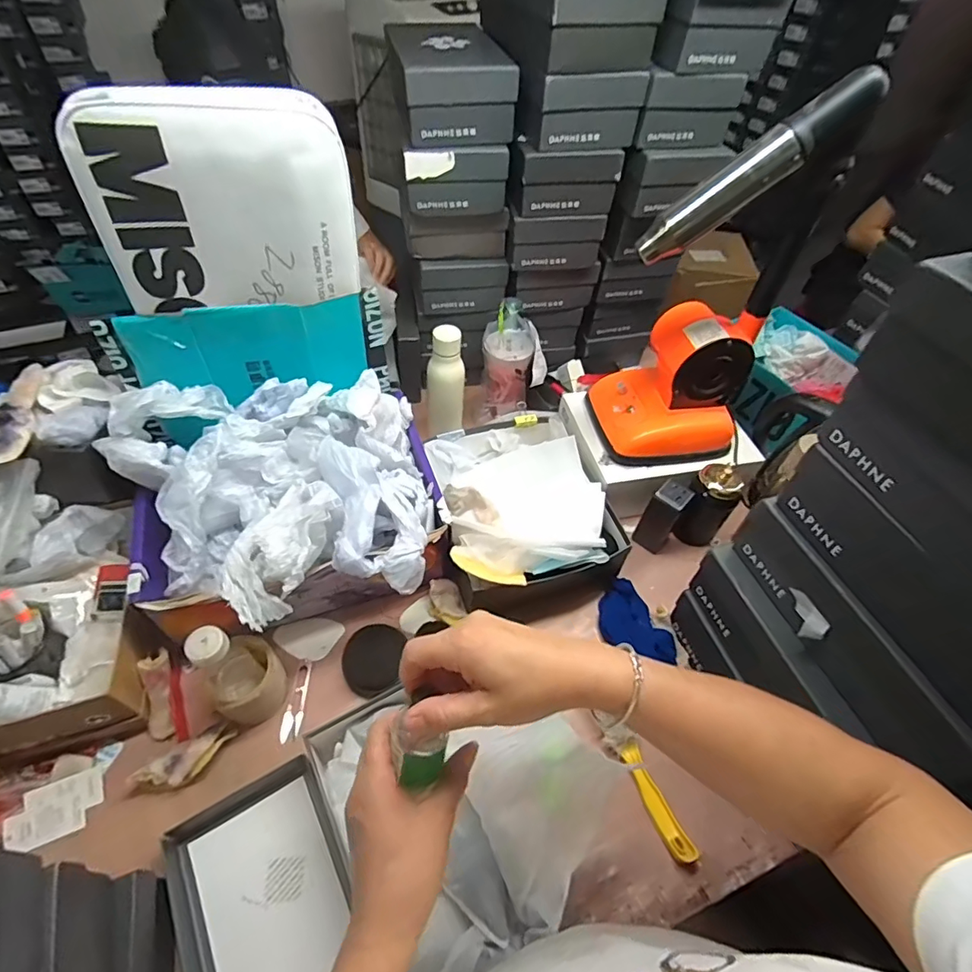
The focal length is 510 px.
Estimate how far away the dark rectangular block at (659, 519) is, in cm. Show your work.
Edges: (692, 475), (647, 551)
Physical span ≈ 14.5 cm
Span in the image = √((692 - 647)² + (551 - 475)²) = 88 px
Distance from the camera = focal length · physical span / span in the image = 510 · 14.5 / 88 = 84.0 cm
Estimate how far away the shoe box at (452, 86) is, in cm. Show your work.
Edges: (391, 84), (519, 84)
Physical span ≈ 19.7 cm
Span in the image = 519 - 391 = 128 px
Distance from the camera = focal length · physical span / span in the image = 510 · 19.7 / 128 = 78.5 cm
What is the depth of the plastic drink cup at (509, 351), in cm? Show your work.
Edges: (508, 298), (508, 413)
Physical span ≈ 21.6 cm
Span in the image = 413 - 298 = 115 px
Distance from the camera = focal length · physical span / span in the image = 510 · 21.6 / 115 = 95.8 cm
